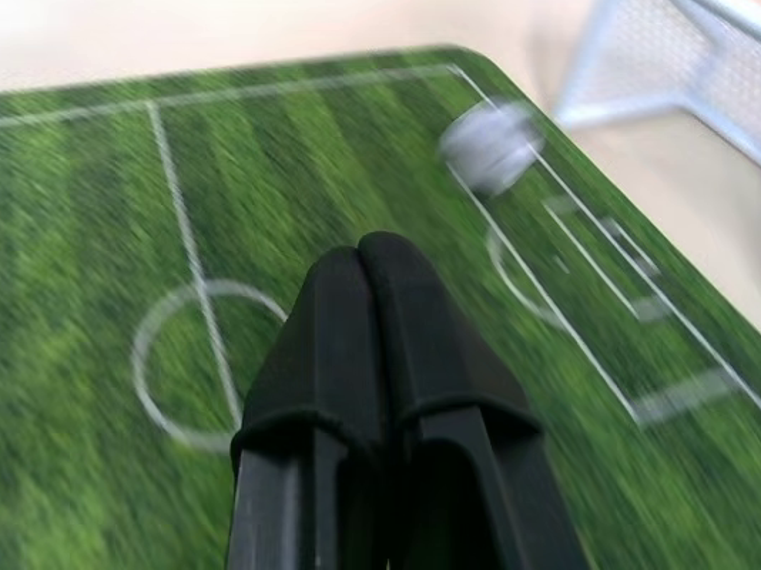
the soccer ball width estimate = 3.1 cm
